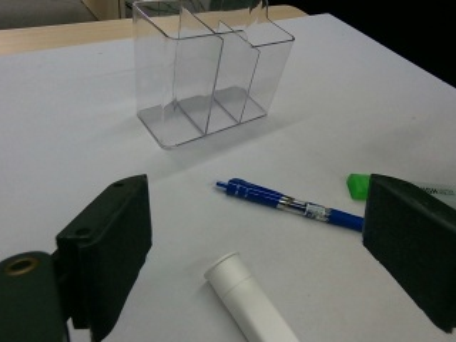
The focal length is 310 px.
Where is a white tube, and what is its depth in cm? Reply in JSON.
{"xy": [250, 299], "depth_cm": 17.3}
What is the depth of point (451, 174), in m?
0.328
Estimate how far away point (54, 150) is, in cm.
24.5
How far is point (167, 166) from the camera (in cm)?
25.8
